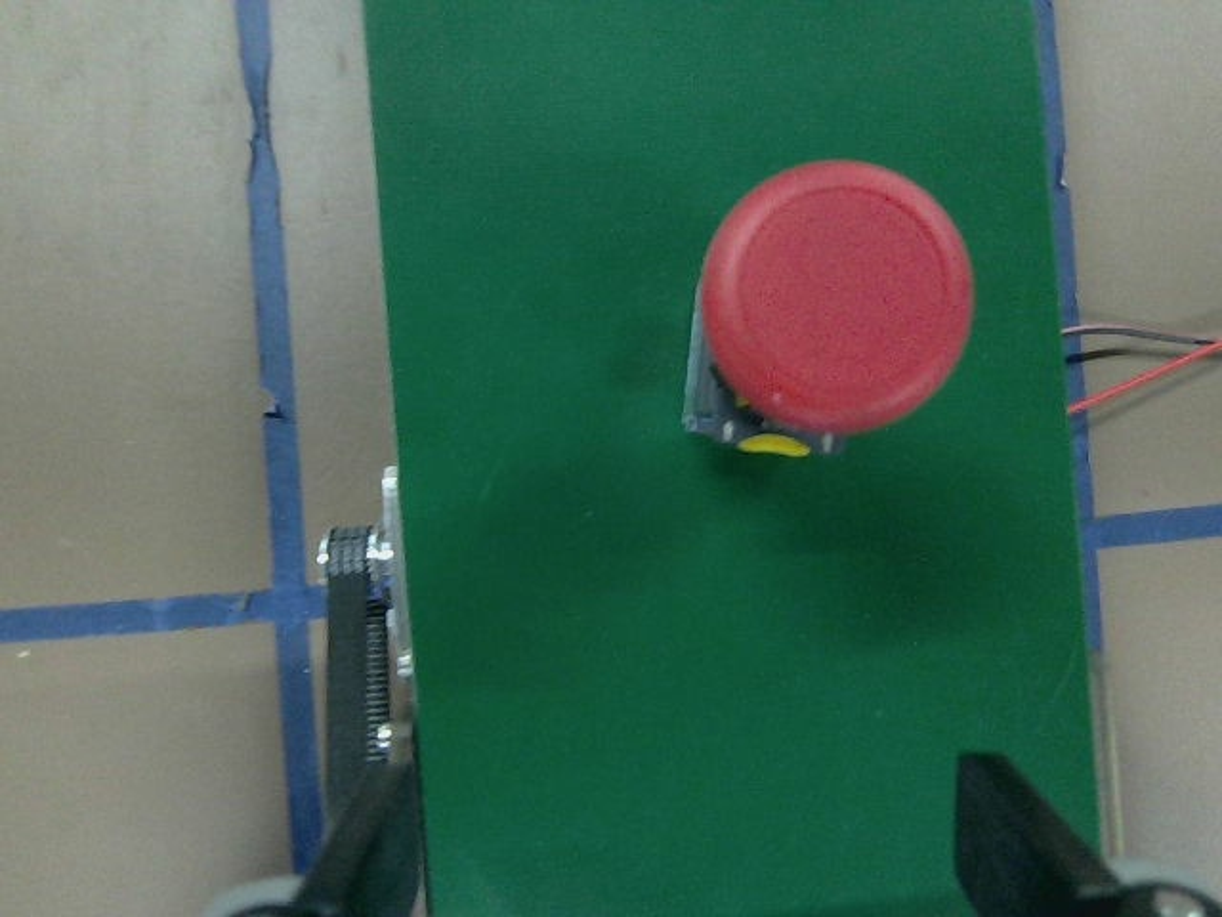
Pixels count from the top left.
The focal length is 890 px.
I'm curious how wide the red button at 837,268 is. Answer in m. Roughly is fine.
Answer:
Approx. 0.04 m
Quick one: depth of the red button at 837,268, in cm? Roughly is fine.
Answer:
Approx. 13 cm
